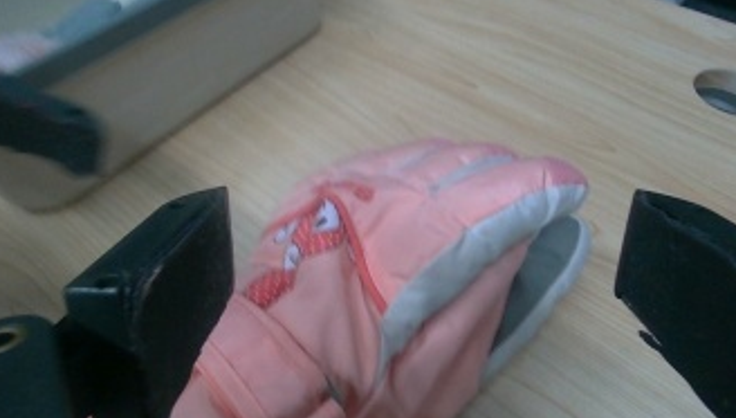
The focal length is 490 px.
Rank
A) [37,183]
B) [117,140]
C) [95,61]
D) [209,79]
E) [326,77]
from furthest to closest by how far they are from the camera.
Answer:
[326,77]
[209,79]
[117,140]
[37,183]
[95,61]

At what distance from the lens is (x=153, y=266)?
6.8cm

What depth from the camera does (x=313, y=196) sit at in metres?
0.18

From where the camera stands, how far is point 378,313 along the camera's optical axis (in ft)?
0.49

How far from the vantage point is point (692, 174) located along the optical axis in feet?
0.93

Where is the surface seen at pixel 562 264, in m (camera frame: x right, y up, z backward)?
(0.088, -0.025, -0.220)

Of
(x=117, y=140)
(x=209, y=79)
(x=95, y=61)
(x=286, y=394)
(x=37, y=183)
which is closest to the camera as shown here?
(x=286, y=394)

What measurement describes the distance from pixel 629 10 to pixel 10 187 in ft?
1.46

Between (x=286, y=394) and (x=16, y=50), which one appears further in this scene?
(x=16, y=50)

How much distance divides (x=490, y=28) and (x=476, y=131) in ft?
0.38

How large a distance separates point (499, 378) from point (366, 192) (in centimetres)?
11.0

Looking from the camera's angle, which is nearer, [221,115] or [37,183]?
[37,183]

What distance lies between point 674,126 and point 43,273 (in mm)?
378

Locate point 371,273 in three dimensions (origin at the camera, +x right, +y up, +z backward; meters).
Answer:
(0.001, -0.020, -0.153)

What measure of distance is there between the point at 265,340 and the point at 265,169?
0.17 m

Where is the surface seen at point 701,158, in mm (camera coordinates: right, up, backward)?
(202, 31, -290)

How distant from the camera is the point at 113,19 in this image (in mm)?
238

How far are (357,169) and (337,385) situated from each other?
0.08 m

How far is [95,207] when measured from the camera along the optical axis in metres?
0.28

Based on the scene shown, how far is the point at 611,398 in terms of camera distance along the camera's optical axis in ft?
0.69

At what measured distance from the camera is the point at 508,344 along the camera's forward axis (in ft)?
0.67

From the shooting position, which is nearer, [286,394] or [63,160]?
[286,394]

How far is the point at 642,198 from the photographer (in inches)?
3.33
